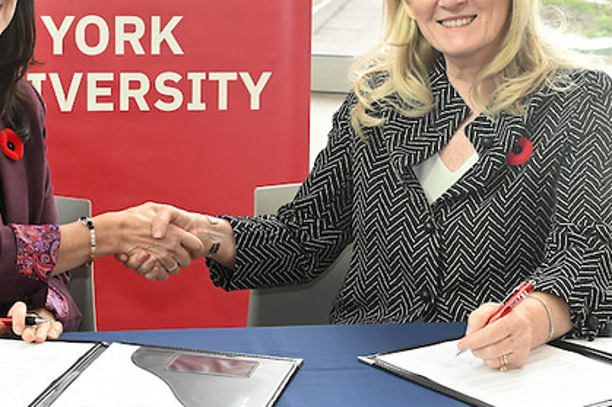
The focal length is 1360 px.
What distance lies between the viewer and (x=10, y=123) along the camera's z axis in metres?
2.33

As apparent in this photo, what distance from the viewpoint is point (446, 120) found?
220 centimetres

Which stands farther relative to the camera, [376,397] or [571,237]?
[571,237]

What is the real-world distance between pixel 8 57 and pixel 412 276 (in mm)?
799

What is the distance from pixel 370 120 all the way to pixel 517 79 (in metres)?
0.26

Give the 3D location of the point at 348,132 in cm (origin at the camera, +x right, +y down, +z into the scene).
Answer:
(7, -12, 235)

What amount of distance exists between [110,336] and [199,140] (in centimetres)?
118

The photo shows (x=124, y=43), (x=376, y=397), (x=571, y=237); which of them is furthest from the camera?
(x=124, y=43)

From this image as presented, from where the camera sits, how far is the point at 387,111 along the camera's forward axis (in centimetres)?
228

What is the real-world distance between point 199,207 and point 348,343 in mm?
1221

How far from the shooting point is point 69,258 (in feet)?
7.42

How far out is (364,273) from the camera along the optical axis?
2.27 m

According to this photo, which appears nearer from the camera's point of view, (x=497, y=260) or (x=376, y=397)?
(x=376, y=397)

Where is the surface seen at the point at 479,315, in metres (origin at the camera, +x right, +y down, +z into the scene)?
(0.23, 0.15, 1.83)

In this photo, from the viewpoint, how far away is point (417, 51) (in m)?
2.32

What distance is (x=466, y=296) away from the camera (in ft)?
7.12

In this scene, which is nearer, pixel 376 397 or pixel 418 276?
pixel 376 397

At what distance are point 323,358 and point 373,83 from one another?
2.21 feet

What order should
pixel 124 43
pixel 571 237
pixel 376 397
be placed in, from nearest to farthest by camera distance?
pixel 376 397
pixel 571 237
pixel 124 43

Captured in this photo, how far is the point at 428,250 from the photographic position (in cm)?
218

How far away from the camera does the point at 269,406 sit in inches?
64.6

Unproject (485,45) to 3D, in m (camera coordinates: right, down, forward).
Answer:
(0.29, -0.26, 2.23)

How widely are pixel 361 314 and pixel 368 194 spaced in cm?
20
